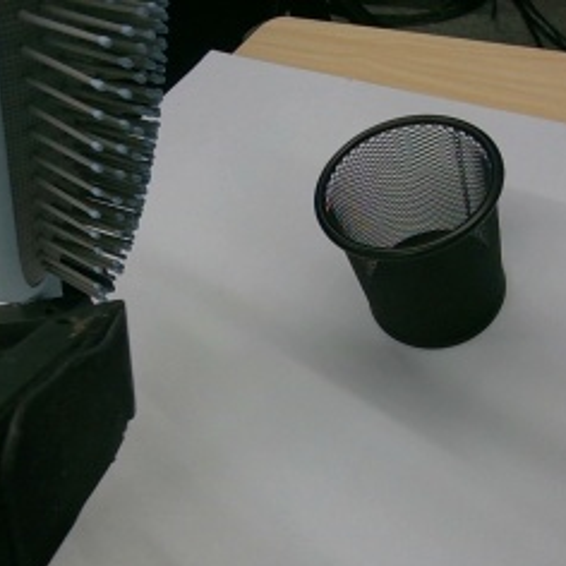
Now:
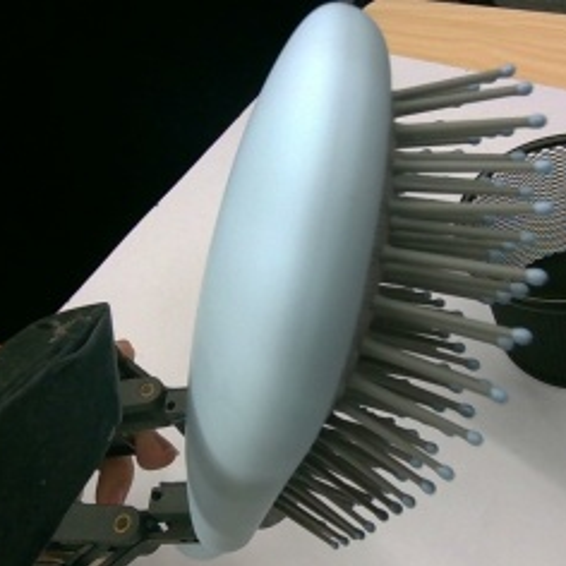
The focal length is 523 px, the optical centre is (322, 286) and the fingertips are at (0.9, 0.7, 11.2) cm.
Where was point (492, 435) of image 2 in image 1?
[348, 387]
